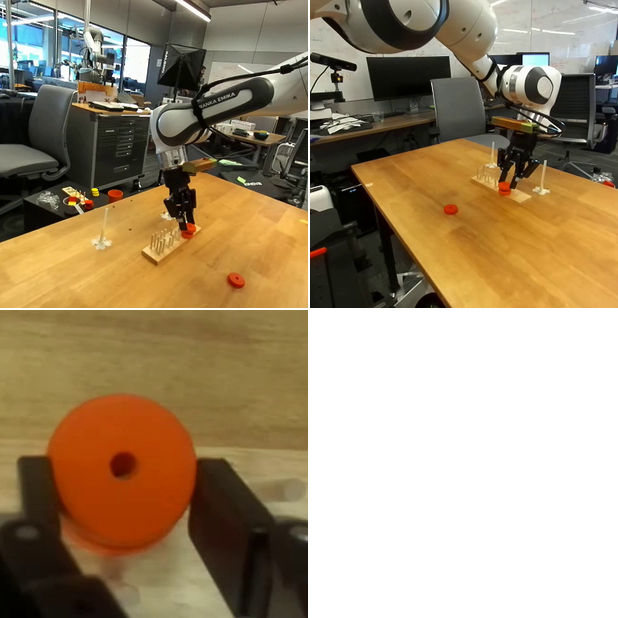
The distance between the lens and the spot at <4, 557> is 11.6 cm.
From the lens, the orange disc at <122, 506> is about 16.2 cm away.
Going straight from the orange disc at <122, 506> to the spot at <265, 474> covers 6.9 cm.
